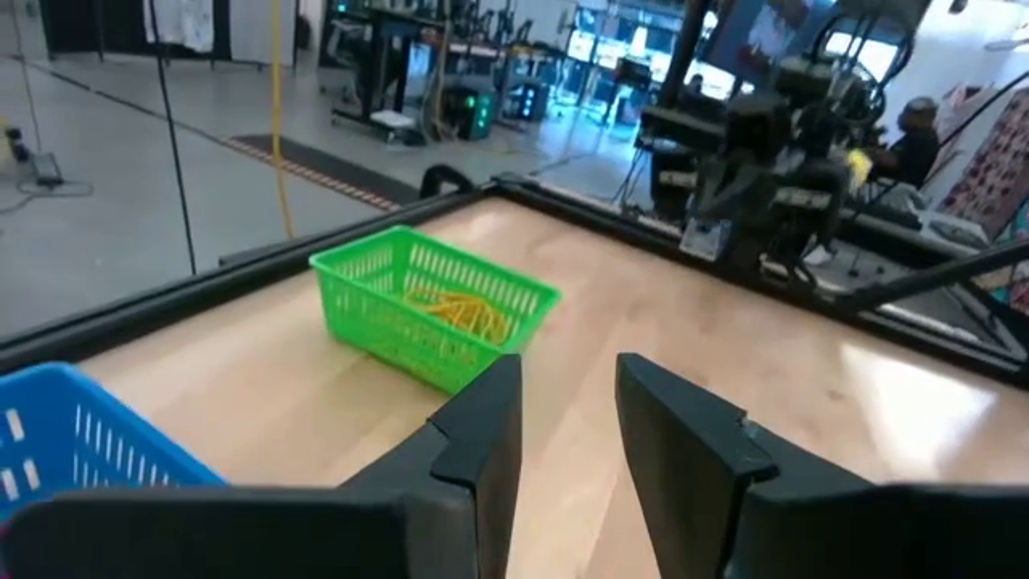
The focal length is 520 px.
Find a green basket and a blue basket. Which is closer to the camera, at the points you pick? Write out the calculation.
Green basket: at (394, 262), depth ≈ 43.6 cm
Blue basket: at (81, 443), depth ≈ 21.6 cm
Comparison: 21.6 < 43.6
Closer: blue basket
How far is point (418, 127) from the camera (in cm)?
456.1
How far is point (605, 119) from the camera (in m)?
4.786
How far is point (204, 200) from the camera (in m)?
2.479
